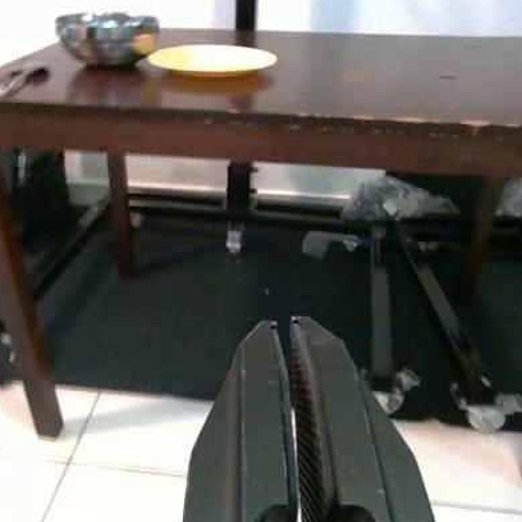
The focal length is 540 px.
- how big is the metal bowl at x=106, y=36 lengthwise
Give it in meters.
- 0.145 meters
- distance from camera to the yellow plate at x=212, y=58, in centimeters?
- 85.3 centimeters
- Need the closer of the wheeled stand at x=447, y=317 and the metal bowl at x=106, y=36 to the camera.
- The metal bowl
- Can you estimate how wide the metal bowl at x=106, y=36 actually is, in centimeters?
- 7.5 centimeters
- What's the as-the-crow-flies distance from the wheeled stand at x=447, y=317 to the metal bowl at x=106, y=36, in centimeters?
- 89.0 centimeters
